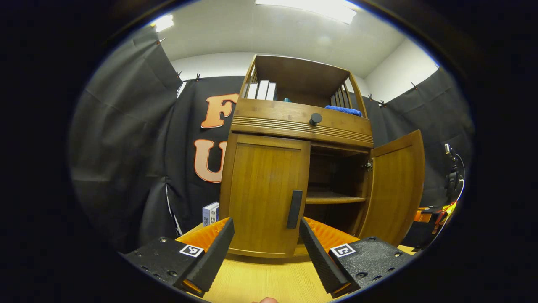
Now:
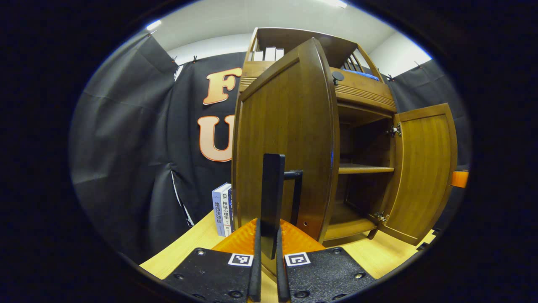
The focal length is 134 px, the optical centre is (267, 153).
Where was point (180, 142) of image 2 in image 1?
[177, 159]
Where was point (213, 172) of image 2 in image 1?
[204, 190]
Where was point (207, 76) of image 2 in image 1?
[207, 99]
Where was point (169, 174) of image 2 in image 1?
[163, 187]
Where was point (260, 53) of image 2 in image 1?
[255, 86]
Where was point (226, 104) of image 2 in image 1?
[221, 130]
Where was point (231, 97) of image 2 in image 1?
[226, 124]
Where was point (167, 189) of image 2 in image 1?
[160, 199]
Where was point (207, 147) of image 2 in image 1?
[201, 168]
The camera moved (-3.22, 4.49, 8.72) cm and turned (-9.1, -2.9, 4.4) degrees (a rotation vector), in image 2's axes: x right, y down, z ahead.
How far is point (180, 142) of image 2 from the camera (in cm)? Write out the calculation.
Match in image 1: (177, 159)
Lens distortion: too large to triangulate
Estimated depth ≈ 73.2 cm
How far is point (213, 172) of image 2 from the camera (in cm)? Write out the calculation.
Match in image 1: (204, 190)
Lens distortion: too large to triangulate
Estimated depth ≈ 76.8 cm
